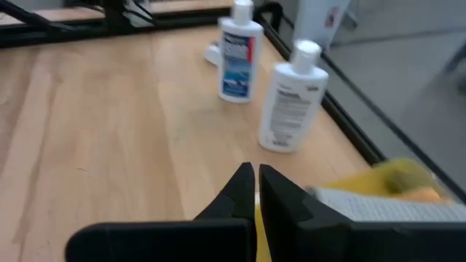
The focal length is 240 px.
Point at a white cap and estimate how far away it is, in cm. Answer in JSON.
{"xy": [306, 54], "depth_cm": 25.8}
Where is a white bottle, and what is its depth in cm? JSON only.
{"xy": [296, 90], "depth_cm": 29.3}
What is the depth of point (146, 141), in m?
0.39
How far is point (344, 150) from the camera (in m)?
0.40
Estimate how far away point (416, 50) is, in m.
2.31
